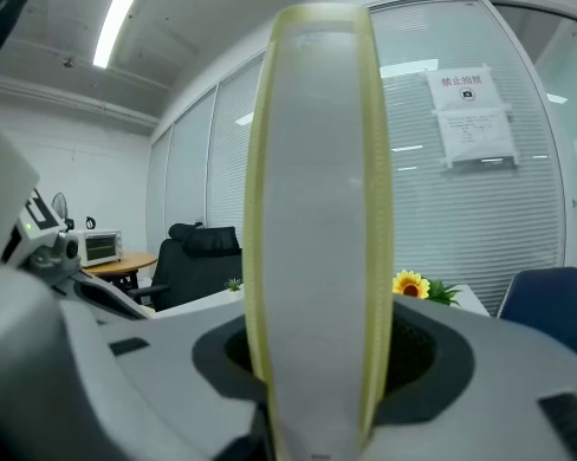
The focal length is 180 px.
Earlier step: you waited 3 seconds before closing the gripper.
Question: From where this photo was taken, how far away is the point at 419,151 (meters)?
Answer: It's roughly 0.564 meters from the lens.

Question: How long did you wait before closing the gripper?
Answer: 3 seconds

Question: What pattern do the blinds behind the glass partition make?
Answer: The blinds make a pattern of thin horizontal lines.

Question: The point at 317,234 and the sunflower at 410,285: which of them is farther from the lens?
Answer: the sunflower

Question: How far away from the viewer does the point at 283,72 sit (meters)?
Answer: Looks like 0.060 meters.

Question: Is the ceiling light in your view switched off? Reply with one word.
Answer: No

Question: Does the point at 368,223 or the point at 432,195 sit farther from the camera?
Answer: The point at 432,195, it's more distant.

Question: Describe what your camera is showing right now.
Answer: A tall, pale panel with yellowish edges stands upright in front of you in an office, with a sunflower, chairs, a round wooden table and glass partitions with blinds behind it.

